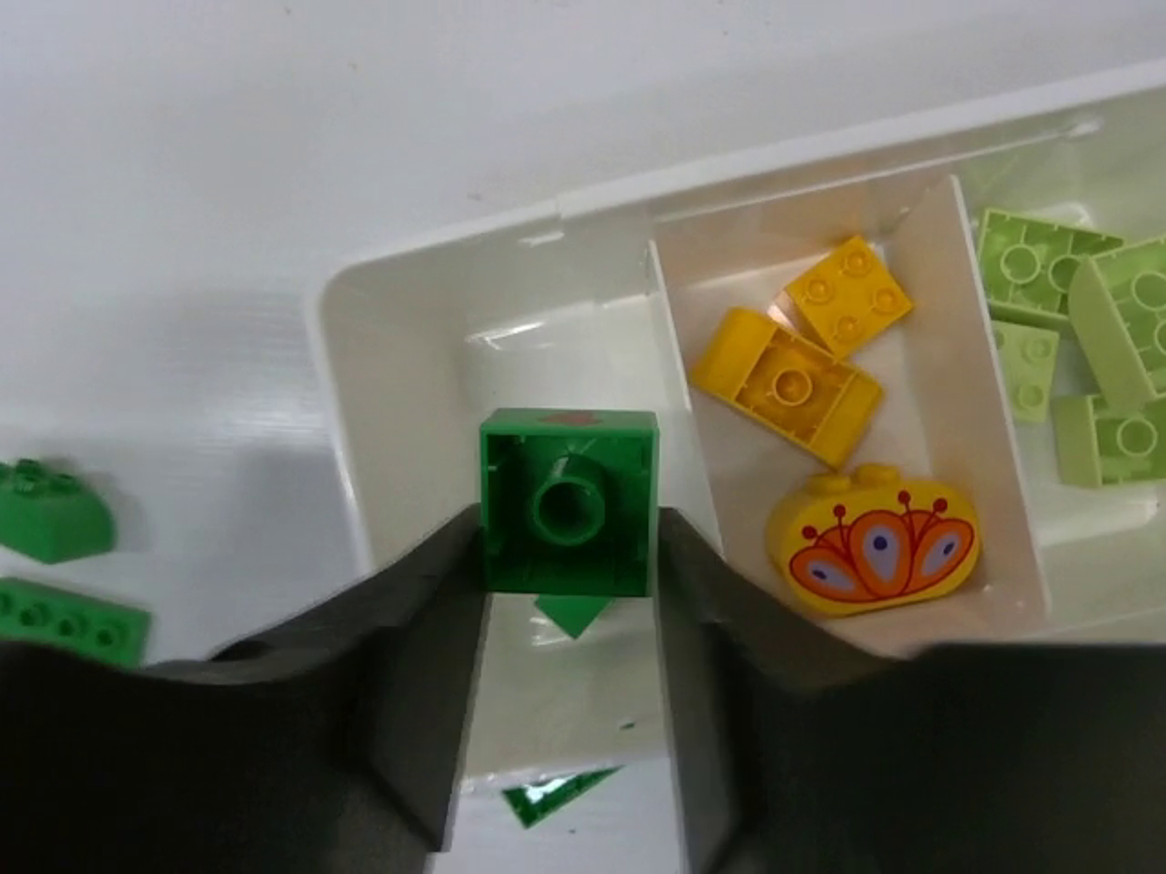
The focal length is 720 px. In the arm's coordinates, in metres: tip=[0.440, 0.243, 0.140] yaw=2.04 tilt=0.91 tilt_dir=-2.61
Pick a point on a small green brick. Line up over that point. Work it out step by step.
Small green brick: pixel (569, 474)
Where the gripper would land: (571, 523)
Offset right in the picture ≈ 0.002 m
Offset up in the picture ≈ 0.011 m
Picture right, in the arm's axes = (cos(yaw), sin(yaw)) = (cos(2.04), sin(2.04)) = (-0.452, 0.892)
Picture up, in the arm's axes = (-sin(yaw), cos(yaw)) = (-0.892, -0.452)
Move = offset right * picture right + offset up * picture up = 0.002 * (-0.452, 0.892) + 0.011 * (-0.892, -0.452) = (-0.011, -0.003) m
Target = tip + move = (0.440, 0.243) + (-0.011, -0.003) = (0.429, 0.240) m
Distance to move = sqrt((-0.011)^2 + (-0.003)^2) = 0.011 m
Already lined up (within 0.02 m)? 0.011 < 0.02, so yes
